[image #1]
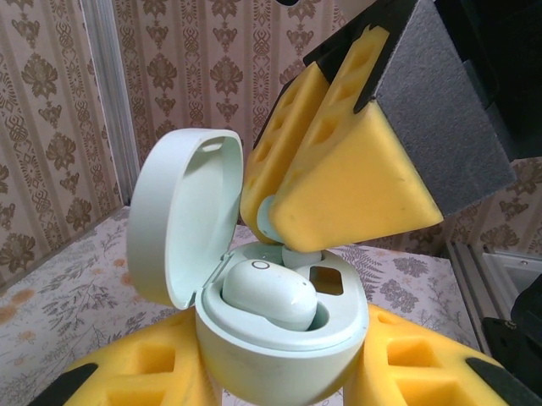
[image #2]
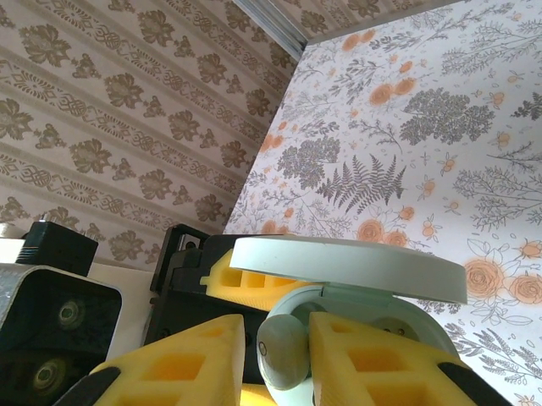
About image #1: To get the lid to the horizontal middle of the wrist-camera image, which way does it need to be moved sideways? right
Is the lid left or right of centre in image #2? right
